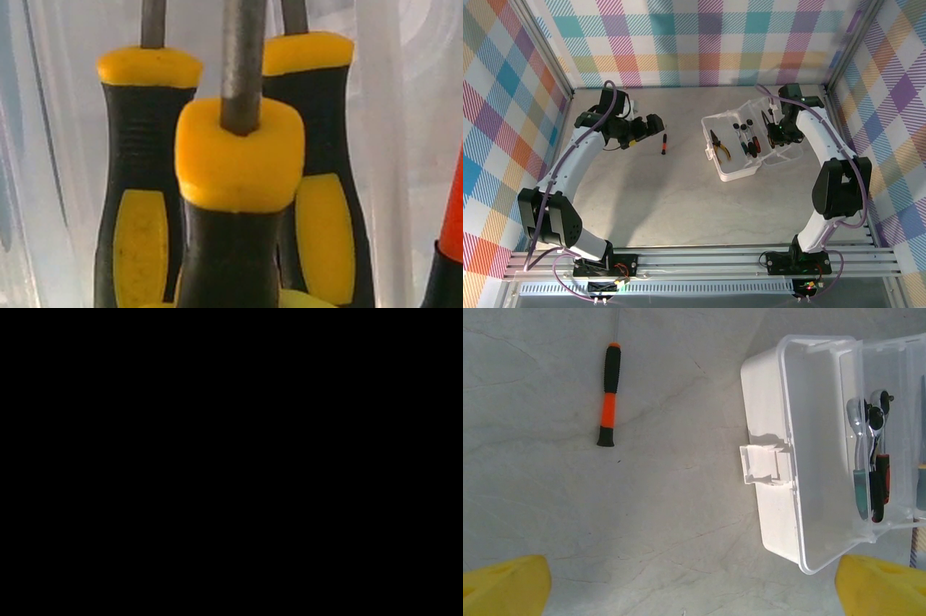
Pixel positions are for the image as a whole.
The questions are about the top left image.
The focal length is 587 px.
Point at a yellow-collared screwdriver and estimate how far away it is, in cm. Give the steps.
Location: (237, 156)
Edge pixels: (185, 107), (295, 112)
Apparent size = √((295 − 185)² + (112 − 107)²) = 110 px
Actual size ≈ 1.4 cm
Distance = focal length × actual size ÷ apparent size = 587 × 1.4 ÷ 110 = 7.5 cm
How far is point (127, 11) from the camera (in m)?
0.208
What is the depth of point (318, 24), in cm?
20.7
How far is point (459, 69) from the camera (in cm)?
21.2
